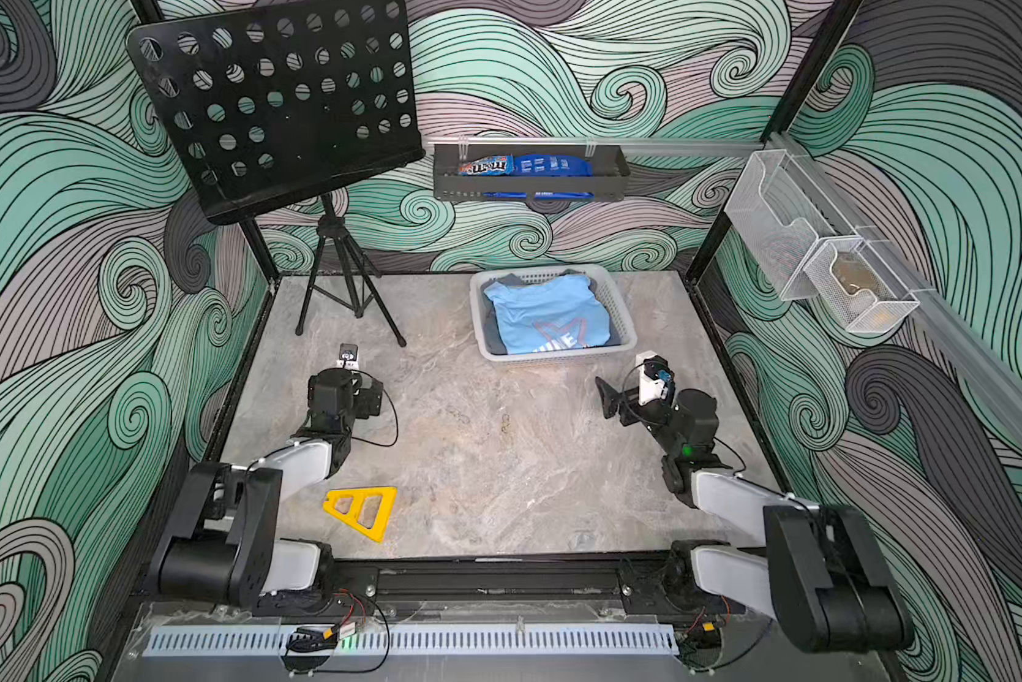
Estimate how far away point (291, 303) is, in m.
1.17
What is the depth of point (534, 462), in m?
0.90
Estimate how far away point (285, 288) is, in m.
1.20
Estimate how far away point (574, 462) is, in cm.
89.7
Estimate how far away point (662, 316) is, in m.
1.15
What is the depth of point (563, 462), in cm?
89.7
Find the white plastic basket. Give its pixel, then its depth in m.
(623, 336), 1.008 m
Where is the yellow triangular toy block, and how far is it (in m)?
(364, 506), 0.841 m
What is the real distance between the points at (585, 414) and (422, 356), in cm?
39.3
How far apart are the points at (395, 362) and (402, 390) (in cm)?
7.7
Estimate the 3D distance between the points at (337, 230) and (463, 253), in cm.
41.2
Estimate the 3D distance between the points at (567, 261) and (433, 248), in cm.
38.2
